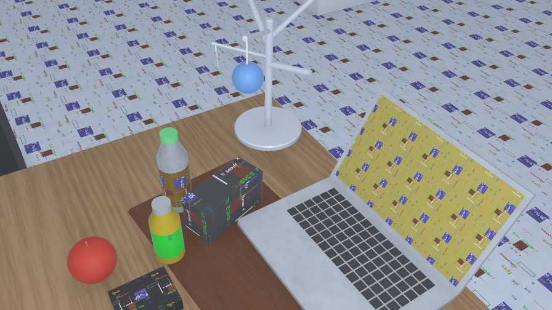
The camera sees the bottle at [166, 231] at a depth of seventy-nine centimetres.
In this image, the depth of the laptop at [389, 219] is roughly eighty-nine centimetres.
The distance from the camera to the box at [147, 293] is seventy-seven centimetres.
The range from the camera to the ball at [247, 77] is eighty-five centimetres.
